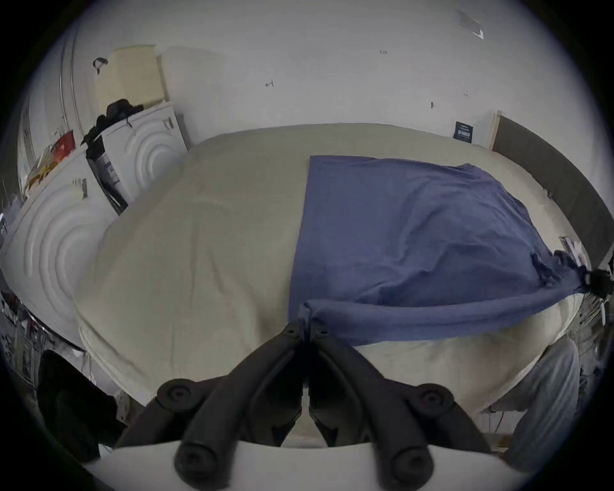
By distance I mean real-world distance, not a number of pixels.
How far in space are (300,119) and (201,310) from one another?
1086mm

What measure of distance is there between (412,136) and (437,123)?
0.45 meters

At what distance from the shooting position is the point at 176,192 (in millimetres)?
419

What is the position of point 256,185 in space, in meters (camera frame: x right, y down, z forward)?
(-0.112, -0.134, 0.375)

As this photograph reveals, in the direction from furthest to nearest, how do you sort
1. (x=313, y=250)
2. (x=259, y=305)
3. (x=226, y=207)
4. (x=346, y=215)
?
(x=226, y=207) → (x=346, y=215) → (x=313, y=250) → (x=259, y=305)

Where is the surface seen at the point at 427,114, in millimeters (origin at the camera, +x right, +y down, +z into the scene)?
(749, -822, 768)

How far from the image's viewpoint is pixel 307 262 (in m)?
0.23

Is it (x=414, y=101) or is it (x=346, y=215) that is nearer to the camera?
(x=346, y=215)

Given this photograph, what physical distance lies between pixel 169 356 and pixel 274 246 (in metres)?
0.21

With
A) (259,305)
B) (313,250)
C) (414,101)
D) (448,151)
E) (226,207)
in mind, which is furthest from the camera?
(414,101)

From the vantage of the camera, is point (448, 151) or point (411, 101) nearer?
point (448, 151)

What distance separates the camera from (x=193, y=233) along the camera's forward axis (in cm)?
29.1

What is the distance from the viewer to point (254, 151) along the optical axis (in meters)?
0.55

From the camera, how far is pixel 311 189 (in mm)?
336

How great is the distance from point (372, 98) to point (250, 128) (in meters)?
0.75

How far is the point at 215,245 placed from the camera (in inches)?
10.47

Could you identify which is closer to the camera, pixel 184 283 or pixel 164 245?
pixel 184 283

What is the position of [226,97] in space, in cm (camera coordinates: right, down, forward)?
(-48.5, -89.0, 77.7)

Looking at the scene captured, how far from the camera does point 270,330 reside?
18.0 centimetres

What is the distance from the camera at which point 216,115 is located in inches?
33.72

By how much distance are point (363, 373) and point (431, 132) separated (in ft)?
4.50

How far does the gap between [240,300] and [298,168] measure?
0.34m

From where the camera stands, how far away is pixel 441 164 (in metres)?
0.43
